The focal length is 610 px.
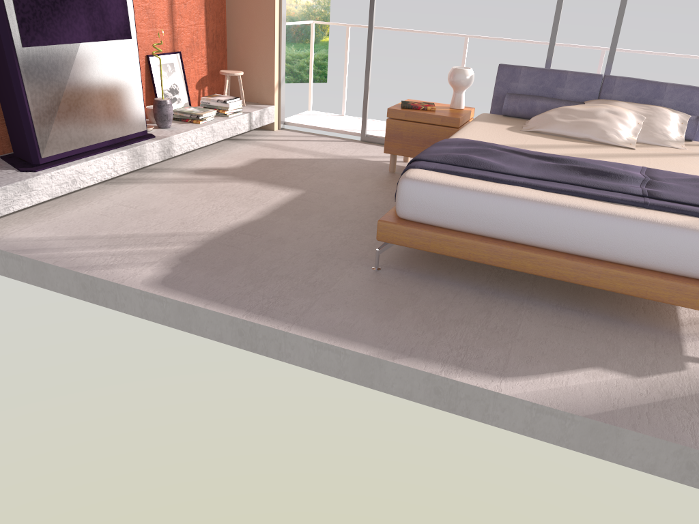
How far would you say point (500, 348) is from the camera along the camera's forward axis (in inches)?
112

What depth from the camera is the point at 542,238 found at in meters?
3.12

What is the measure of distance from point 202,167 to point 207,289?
2256mm

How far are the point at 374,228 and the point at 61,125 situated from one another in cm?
222

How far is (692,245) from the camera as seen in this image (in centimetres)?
285

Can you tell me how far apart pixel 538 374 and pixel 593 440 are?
355mm

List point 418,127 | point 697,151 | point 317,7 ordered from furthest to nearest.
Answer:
point 317,7 > point 418,127 > point 697,151

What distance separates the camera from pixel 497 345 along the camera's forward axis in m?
2.86

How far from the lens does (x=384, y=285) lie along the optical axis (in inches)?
132

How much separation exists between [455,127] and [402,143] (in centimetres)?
48

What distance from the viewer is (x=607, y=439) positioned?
2.41m

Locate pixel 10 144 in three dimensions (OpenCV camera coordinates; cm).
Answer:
(-240, -83, 428)

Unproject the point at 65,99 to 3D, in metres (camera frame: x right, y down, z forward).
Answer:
(-1.91, -1.09, 4.07)

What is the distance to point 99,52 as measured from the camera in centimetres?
427

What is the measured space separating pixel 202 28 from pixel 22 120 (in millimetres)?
2616

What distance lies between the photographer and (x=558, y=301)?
330 cm

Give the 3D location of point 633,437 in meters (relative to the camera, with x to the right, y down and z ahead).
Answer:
(1.11, 0.68, 2.36)

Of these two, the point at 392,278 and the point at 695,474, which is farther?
the point at 392,278

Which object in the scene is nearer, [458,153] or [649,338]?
[649,338]

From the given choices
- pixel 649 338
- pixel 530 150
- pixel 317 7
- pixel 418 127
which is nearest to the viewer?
pixel 649 338

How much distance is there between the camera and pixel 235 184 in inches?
189

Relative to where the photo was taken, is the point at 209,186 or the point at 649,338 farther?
the point at 209,186

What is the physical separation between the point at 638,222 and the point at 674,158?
1463 millimetres
